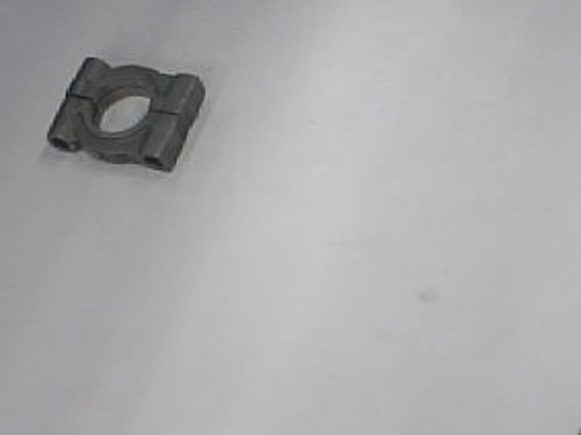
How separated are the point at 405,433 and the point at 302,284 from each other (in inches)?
2.48

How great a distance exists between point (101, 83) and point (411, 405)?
0.175 meters

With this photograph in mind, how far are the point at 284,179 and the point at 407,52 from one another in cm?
6.8

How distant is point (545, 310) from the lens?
12.53 inches

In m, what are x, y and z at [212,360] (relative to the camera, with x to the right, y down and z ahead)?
(-0.026, 0.048, 0.333)

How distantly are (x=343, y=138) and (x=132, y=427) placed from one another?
128mm

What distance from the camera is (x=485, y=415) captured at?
0.306m

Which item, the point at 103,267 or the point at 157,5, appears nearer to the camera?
the point at 103,267

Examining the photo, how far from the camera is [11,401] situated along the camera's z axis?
341mm

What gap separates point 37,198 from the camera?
1.256 feet

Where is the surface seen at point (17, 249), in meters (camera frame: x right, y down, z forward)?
(-0.102, 0.012, 0.373)

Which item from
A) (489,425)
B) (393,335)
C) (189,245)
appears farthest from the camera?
(189,245)

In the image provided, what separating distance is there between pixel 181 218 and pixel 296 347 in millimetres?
69

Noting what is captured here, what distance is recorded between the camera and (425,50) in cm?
37.9

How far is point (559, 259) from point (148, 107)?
6.24 inches

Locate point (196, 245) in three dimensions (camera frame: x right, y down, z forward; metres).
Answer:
(-0.034, 0.010, 0.357)

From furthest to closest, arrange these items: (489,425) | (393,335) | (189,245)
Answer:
(189,245), (393,335), (489,425)

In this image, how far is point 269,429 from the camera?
0.317 meters

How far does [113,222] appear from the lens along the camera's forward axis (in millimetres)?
369

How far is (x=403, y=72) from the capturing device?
14.82 inches

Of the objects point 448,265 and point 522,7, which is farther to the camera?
point 522,7

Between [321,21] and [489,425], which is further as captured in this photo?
[321,21]

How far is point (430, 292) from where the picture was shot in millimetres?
329
